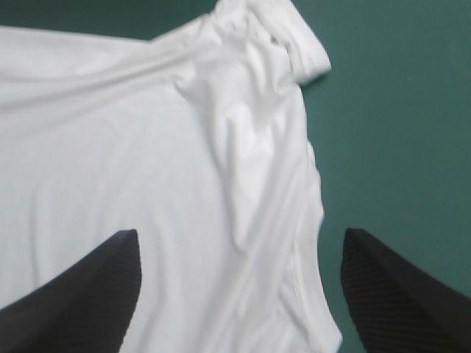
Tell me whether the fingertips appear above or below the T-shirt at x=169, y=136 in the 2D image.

Below

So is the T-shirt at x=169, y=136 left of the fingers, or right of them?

Left

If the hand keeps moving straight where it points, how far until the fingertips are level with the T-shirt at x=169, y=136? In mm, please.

289 mm

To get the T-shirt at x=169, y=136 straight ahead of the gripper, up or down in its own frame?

Down

